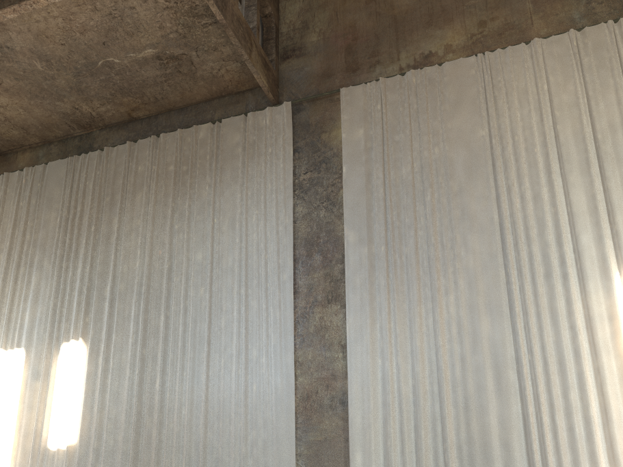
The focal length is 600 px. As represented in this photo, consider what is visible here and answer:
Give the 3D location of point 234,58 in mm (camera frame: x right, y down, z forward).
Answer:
(-1451, -3252, 11982)

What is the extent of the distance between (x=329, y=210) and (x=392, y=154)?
145 cm

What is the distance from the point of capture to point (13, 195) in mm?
13672

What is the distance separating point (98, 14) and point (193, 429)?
7275 mm

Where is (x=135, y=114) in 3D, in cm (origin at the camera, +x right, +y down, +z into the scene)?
(-375, -249, 1339)

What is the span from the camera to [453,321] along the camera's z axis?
905cm

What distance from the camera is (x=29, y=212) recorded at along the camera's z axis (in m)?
13.3

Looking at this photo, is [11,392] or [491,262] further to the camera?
[11,392]

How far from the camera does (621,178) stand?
30.0ft

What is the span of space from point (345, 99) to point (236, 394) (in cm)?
574

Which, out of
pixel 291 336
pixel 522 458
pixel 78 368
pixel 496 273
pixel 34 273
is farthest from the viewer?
pixel 34 273

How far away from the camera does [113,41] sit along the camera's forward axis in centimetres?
1158

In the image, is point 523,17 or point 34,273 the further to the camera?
point 34,273

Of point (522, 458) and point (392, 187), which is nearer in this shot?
point (522, 458)

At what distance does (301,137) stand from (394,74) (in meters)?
2.06

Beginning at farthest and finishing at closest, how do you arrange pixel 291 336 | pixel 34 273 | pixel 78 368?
pixel 34 273
pixel 78 368
pixel 291 336

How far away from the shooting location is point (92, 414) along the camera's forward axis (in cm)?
1056

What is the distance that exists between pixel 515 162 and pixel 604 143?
4.33 feet

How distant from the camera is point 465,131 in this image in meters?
10.4

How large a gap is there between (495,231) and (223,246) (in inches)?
189

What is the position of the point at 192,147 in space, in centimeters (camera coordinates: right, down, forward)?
(-237, -168, 1241)

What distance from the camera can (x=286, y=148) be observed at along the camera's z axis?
11.6m

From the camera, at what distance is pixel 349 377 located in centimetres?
919
